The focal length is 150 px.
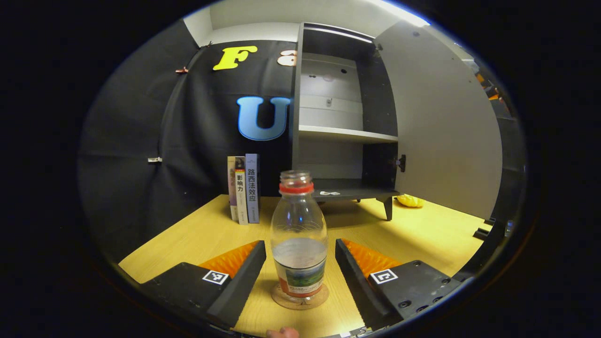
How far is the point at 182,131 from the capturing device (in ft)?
2.196

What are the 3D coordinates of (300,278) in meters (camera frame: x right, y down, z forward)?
(0.002, 0.130, 0.120)

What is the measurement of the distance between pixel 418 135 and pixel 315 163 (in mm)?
437

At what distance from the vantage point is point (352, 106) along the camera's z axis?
0.671 metres

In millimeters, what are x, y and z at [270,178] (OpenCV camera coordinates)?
(-159, 48, 821)

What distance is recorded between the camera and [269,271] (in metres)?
0.248

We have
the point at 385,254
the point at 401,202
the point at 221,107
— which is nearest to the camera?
the point at 385,254

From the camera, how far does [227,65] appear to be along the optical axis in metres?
0.666

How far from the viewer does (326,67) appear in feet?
2.081

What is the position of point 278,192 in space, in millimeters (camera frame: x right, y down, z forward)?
(-114, 140, 837)

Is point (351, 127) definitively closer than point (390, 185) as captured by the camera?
No

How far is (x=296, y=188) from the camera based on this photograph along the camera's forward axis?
13.2 centimetres

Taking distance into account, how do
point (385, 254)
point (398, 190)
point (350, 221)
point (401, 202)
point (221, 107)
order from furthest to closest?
point (221, 107) → point (401, 202) → point (350, 221) → point (398, 190) → point (385, 254)

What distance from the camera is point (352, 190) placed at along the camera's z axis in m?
0.465

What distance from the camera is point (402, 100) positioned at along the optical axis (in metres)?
0.370

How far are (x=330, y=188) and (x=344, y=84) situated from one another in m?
0.630

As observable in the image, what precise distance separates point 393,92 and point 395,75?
84 mm

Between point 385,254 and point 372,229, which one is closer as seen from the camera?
point 385,254

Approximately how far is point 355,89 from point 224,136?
2.565 feet

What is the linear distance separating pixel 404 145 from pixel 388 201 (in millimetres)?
228

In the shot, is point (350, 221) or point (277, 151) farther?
point (277, 151)

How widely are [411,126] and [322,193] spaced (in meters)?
0.376

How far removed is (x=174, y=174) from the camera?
0.686 meters
